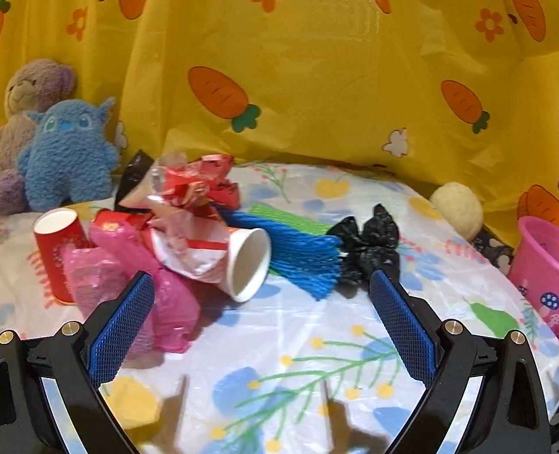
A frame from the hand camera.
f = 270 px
spatial distance the spot at (405, 117) to the spot at (467, 190) (metres) = 0.219
the spot at (361, 247) depth (from camera) (metres) = 0.275
nearer to lens (the spot at (465, 59) / the spot at (188, 329)) = spot at (188, 329)
